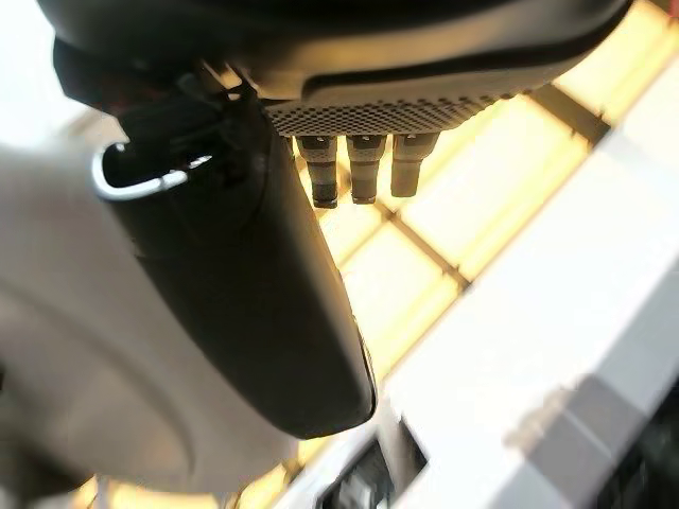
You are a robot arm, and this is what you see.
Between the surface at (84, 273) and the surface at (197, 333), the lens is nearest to the surface at (197, 333).
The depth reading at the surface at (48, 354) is 123 mm.
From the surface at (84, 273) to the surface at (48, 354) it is 41 mm.
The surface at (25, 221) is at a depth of 103 mm.
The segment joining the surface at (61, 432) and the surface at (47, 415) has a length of 11 mm.
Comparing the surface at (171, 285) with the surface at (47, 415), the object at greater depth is the surface at (47, 415).
